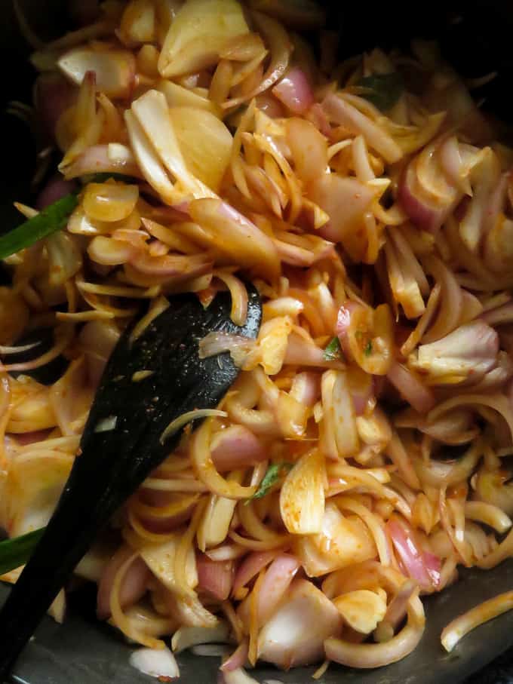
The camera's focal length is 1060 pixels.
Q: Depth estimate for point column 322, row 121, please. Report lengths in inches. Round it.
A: Roughly 18 in.
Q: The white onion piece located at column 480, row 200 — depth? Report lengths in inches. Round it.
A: Roughly 18 in.
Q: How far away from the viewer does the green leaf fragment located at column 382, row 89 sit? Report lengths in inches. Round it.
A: Roughly 19 in.
